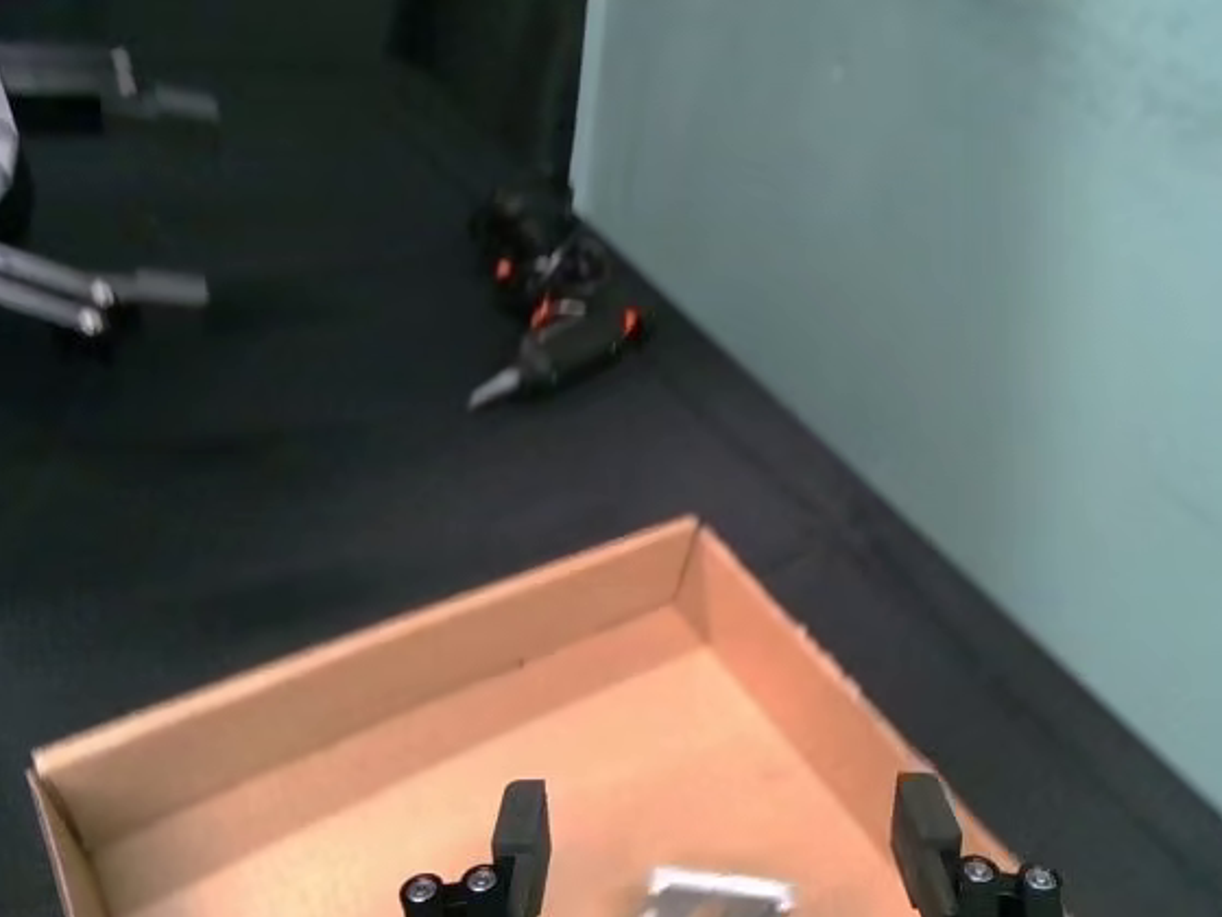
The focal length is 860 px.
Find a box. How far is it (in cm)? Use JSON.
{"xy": [238, 828], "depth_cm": 23.3}
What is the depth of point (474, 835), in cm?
24.8
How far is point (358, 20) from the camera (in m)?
0.73
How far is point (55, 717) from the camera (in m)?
0.24
